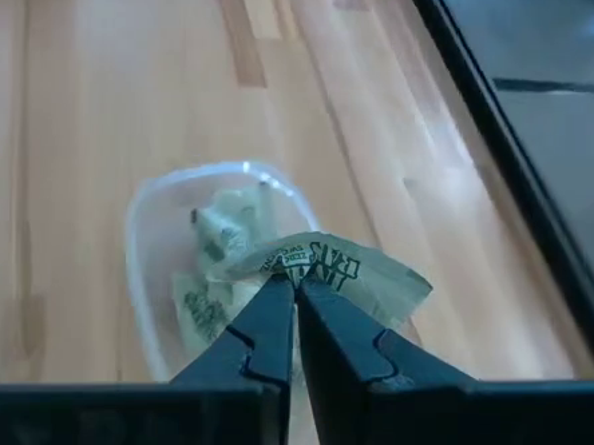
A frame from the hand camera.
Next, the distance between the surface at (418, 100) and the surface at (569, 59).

234.1 cm.

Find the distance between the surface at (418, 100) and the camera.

37.6 cm.

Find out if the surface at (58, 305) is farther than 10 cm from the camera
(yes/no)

Yes.

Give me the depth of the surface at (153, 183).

21.0 cm.

